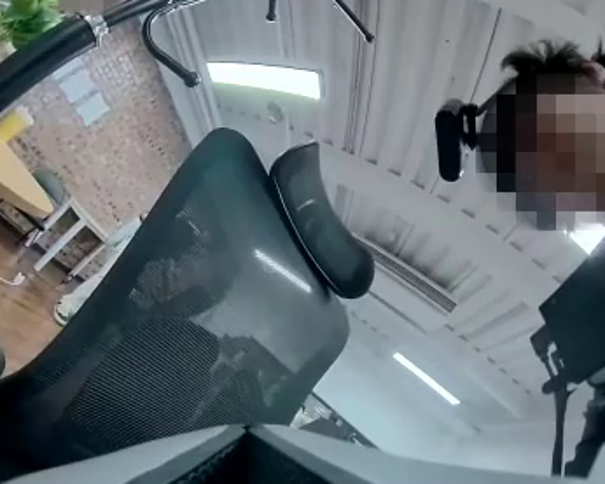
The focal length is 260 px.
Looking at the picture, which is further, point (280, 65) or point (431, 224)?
point (431, 224)

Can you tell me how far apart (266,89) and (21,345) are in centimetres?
238.7

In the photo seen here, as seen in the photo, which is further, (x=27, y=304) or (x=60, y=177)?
(x=60, y=177)

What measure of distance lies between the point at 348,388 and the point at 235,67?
443.0 centimetres

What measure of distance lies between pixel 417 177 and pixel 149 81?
9.632 ft

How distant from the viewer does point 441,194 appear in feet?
7.67

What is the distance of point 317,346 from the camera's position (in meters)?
0.53

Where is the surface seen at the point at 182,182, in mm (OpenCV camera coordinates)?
(-150, -81, 315)

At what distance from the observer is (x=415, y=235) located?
2816mm

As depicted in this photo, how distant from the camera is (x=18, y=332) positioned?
0.84 metres

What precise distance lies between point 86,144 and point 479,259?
3.95 meters

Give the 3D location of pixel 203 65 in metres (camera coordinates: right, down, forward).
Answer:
(-0.952, -1.950, 2.504)

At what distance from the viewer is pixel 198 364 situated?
0.31 metres

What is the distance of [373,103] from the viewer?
219.0 cm

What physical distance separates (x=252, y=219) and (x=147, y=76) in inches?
124.51

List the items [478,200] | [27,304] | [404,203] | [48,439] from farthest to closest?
[404,203], [478,200], [27,304], [48,439]

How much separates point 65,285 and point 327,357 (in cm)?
283.6

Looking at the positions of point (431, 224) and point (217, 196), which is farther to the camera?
point (431, 224)

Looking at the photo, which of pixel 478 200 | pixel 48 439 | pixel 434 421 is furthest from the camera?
pixel 434 421

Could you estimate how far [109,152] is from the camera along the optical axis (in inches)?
93.43

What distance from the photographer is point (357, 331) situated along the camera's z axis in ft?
14.03

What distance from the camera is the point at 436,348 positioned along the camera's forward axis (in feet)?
11.02

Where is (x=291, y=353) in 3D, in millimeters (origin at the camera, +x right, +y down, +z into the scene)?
(-16, 206, 460)
